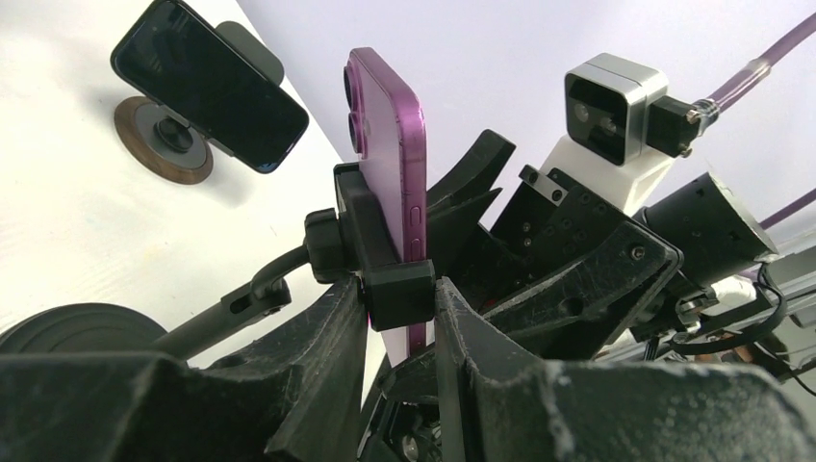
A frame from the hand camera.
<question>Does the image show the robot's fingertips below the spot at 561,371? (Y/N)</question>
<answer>N.</answer>
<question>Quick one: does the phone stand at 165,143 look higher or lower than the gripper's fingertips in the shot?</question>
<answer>In the shot, the phone stand at 165,143 appears higher than the gripper's fingertips.</answer>
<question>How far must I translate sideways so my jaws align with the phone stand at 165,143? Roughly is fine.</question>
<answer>That's 22 centimetres left.</answer>
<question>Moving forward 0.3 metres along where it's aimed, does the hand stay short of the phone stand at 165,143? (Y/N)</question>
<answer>N</answer>
